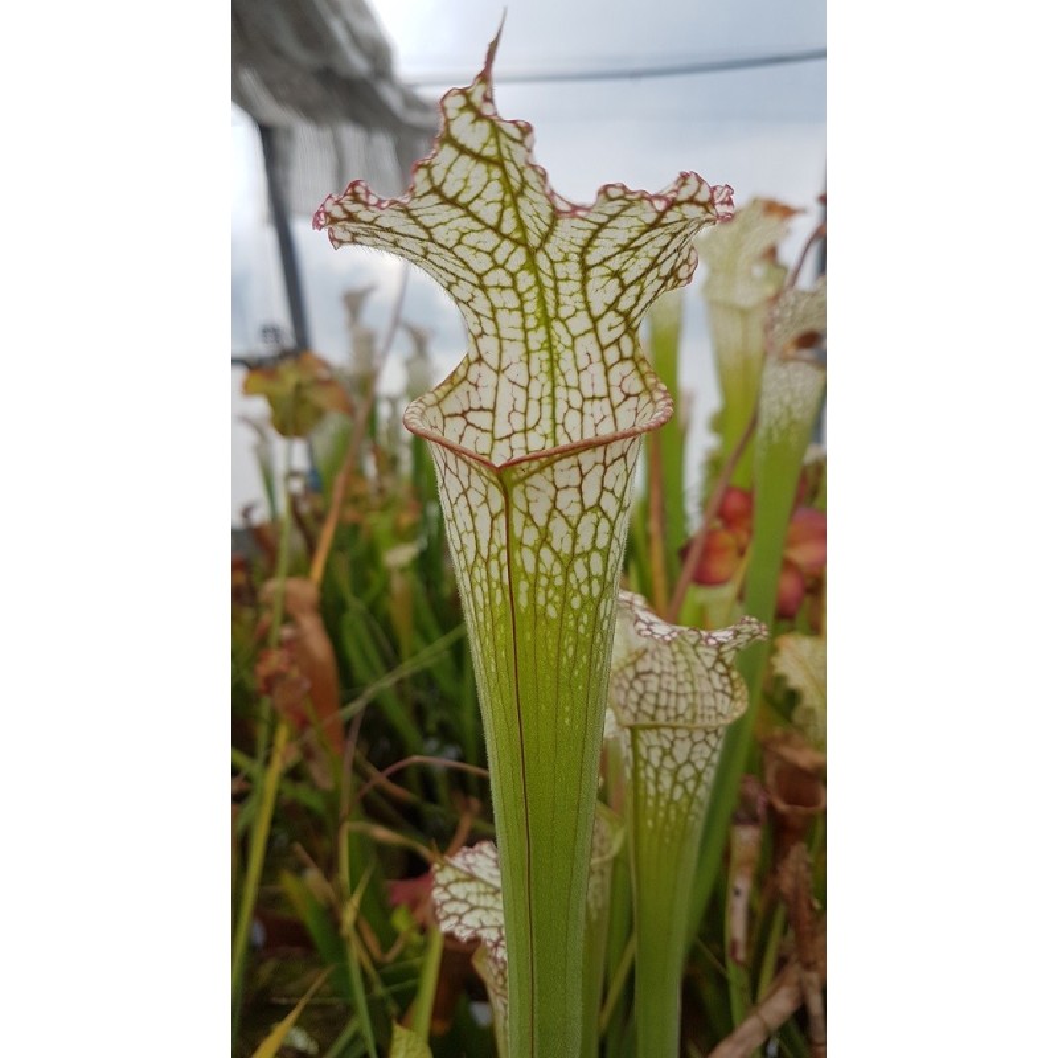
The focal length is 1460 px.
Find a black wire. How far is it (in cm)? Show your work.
Pixel: (639, 72)
Opposite edges: (405, 83), (825, 56)
Span in the image = sqrt((825 - 405)^2 + (83 - 56)^2) = 421 px
Real span ≈ 127.3 cm
Distance from the camera = focal length * real span / span in the image = 1460 * 127.3 / 421 = 441.5 cm
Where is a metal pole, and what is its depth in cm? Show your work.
Pixel: (283, 237)
Opposite edges: (265, 126), (304, 348)
Span in the image = sqrt((304 - 265)^2 + (348 - 126)^2) = 225 px
Real span ≈ 70.7 cm
Distance from the camera = focal length * real span / span in the image = 1460 * 70.7 / 225 = 458.8 cm
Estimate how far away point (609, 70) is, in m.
4.405
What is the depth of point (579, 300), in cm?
337.7
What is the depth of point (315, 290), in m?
4.562
